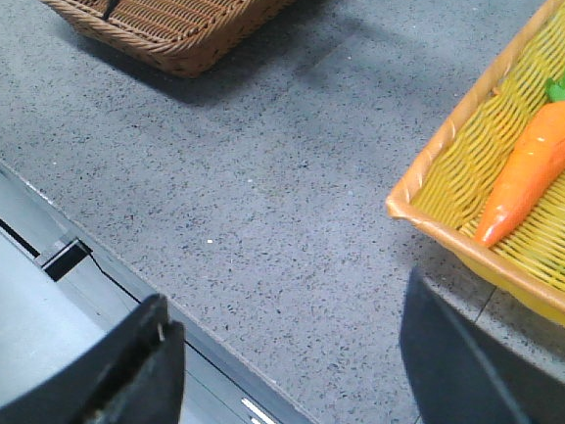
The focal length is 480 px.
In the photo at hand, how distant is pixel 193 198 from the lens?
0.379 m

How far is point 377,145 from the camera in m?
0.402

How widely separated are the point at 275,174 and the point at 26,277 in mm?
1207

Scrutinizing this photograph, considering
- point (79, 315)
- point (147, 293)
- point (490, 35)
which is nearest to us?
point (147, 293)

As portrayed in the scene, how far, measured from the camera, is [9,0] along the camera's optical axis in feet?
1.877

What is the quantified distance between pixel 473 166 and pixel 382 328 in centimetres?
12.6

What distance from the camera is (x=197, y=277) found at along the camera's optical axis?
337 millimetres

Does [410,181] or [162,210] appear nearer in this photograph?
[410,181]

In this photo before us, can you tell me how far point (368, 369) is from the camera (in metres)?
0.294

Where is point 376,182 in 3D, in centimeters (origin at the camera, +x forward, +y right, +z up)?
(37.8, 7.4, 2.3)

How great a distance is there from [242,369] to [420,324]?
223mm

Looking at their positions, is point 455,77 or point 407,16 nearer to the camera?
point 455,77

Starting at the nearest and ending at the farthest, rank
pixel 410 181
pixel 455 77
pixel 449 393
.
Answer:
pixel 449 393, pixel 410 181, pixel 455 77

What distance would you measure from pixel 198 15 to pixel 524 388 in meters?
0.510

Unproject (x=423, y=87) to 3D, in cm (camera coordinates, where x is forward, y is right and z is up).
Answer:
(44.2, 13.0, 11.4)

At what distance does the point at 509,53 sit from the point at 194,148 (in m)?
0.261

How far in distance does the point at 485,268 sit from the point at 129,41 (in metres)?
0.325

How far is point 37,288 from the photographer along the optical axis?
4.345 ft

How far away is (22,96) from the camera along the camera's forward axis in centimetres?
46.4

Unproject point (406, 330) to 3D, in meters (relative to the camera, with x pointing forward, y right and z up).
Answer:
(0.112, 0.028, -0.027)

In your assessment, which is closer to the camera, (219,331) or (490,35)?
(219,331)

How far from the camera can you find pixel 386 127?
1.357 ft

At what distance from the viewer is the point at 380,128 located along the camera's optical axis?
1.355ft
